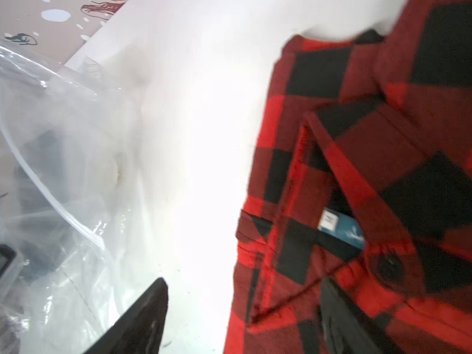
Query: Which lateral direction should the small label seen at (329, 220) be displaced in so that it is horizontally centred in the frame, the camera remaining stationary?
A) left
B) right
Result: A
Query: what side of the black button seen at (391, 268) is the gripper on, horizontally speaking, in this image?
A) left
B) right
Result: A
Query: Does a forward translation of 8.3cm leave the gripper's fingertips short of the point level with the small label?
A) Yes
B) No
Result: B
